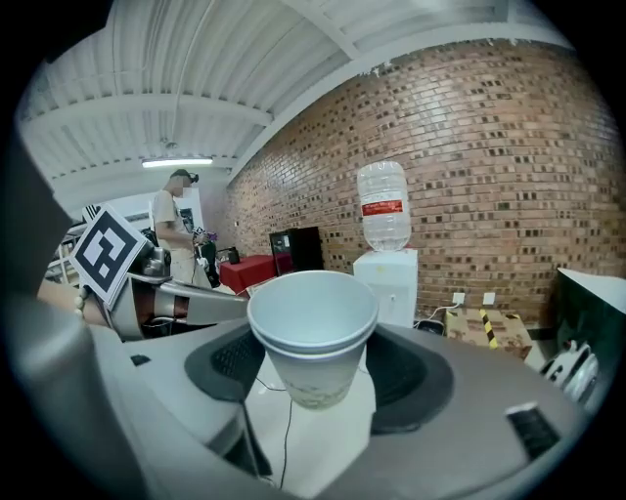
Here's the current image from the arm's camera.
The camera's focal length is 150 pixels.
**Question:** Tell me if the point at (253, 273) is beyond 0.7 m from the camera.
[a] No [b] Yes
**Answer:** b

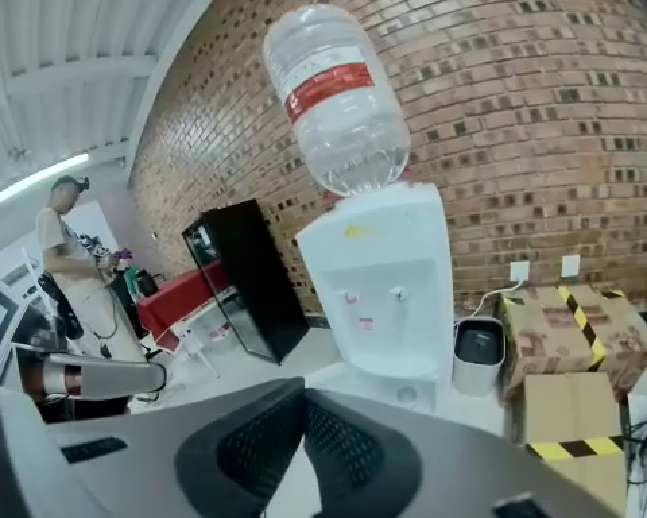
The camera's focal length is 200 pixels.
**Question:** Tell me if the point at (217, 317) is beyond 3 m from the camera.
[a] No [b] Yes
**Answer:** a

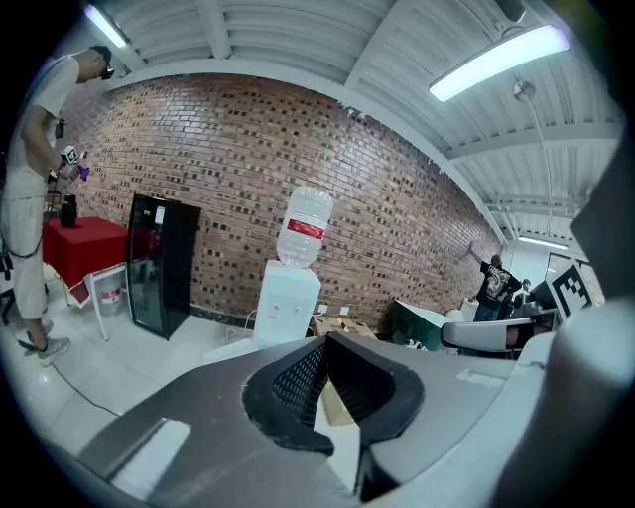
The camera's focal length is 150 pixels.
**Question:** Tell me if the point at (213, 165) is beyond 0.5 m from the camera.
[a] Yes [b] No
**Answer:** a

